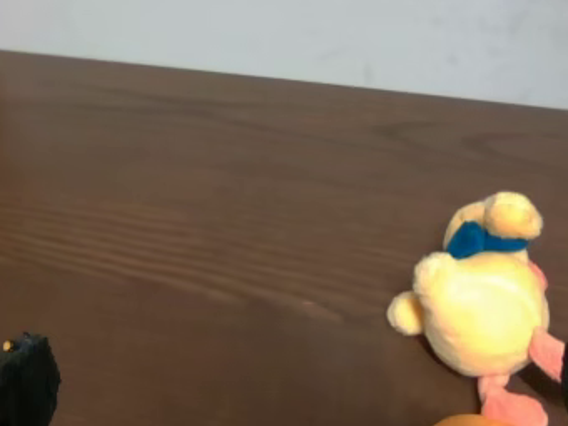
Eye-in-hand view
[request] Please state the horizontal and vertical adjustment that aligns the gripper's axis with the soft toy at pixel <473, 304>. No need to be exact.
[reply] The gripper should go 8 cm to the right and 10 cm down.
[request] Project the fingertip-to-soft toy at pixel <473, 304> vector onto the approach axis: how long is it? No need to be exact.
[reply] That'd be 14 cm.
